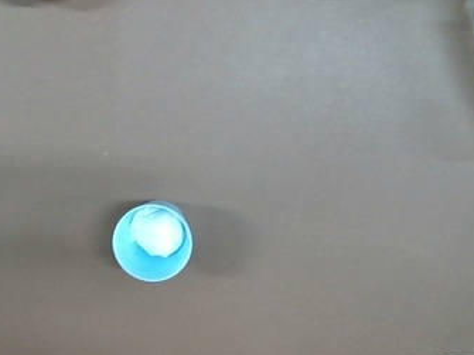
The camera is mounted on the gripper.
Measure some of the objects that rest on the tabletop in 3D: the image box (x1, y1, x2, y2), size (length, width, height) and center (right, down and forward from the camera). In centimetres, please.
1. blue plastic cup: [112, 201, 192, 281]; [7.9, 7.9, 4.1]; [-9.0, 6.8, 58.6] cm

